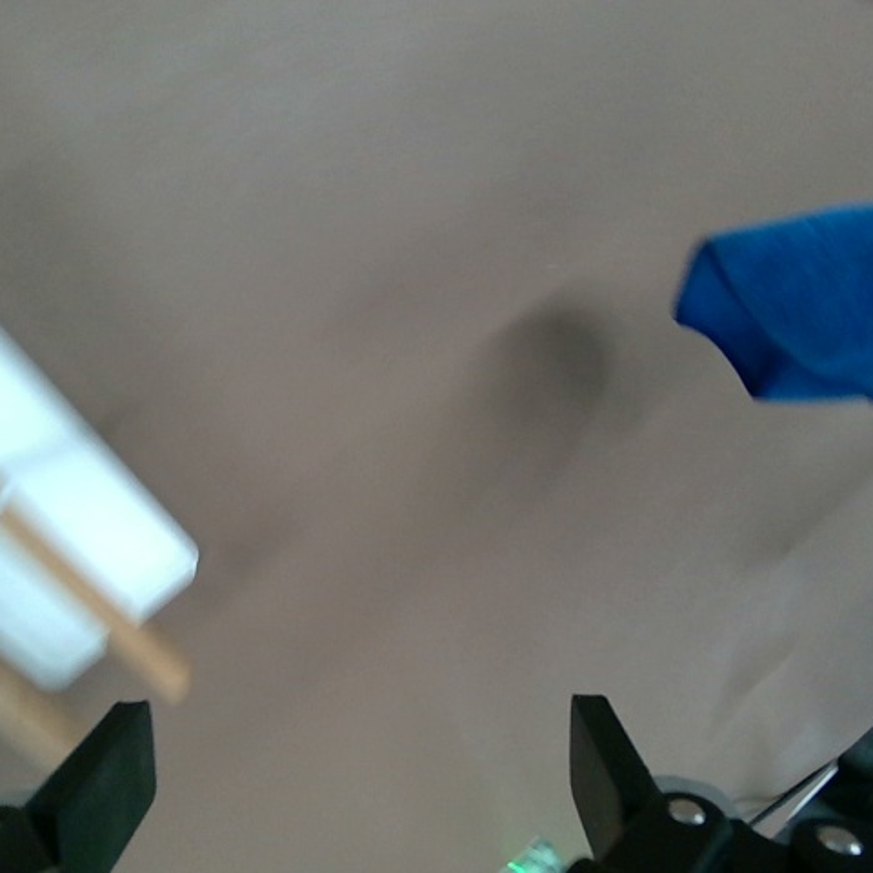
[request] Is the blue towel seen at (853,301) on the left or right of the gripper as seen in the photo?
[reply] Right.
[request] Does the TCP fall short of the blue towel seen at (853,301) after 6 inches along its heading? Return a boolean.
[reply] True
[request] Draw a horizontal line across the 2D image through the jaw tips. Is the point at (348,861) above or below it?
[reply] Below.
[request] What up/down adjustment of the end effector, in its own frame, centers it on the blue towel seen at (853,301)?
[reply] Up 4.6 inches.
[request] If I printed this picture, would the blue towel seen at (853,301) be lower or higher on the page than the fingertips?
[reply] Higher.
